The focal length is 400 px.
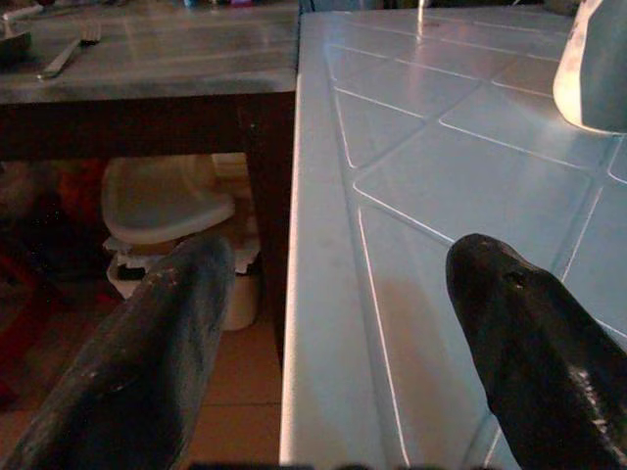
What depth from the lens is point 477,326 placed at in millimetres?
87

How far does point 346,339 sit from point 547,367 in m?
0.073

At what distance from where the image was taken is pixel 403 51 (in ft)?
1.428

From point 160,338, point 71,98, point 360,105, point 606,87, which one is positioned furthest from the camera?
point 71,98

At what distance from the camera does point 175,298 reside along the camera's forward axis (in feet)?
0.228

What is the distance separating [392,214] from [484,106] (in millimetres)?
164

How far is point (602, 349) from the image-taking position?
61mm

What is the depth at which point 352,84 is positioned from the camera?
34.7 cm

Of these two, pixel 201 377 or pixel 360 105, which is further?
pixel 360 105

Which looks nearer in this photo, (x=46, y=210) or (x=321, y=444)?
(x=321, y=444)

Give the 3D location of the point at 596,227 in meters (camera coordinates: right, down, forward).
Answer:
(0.126, -0.003, 0.177)

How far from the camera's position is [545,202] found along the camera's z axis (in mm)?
195

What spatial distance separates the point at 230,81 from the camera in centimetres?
40.4

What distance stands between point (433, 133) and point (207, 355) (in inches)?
8.74

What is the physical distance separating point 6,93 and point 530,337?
20.04 inches

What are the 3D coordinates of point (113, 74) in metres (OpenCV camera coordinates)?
(-0.222, -0.173, 0.428)

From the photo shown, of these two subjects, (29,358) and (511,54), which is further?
(29,358)

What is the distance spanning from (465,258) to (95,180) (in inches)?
38.77

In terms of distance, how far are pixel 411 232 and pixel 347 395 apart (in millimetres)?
88

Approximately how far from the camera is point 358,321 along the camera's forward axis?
0.446ft

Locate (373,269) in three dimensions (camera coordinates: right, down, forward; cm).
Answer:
(2.3, 1.4, 15.9)

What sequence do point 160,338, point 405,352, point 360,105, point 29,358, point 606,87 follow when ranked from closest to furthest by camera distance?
point 160,338 → point 405,352 → point 606,87 → point 360,105 → point 29,358

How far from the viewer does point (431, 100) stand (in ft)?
1.007
